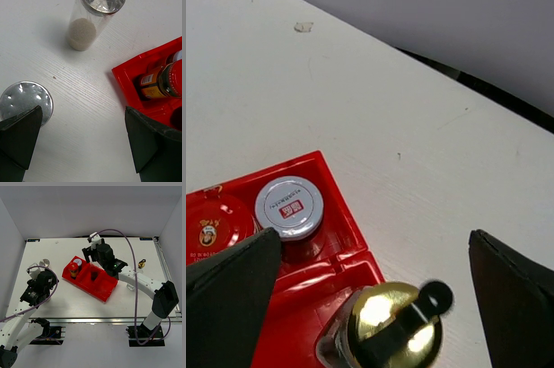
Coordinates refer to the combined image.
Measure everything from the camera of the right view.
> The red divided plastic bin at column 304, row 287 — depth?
12.3 in
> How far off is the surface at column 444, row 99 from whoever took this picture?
20.7 in
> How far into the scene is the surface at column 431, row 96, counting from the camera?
20.7 in
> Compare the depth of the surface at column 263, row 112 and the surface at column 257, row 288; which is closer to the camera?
the surface at column 257, row 288
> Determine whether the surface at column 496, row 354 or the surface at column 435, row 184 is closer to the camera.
the surface at column 496, row 354
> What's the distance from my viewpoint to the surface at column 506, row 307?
4.0 in
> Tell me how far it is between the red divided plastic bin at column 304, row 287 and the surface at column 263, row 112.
10.5 in
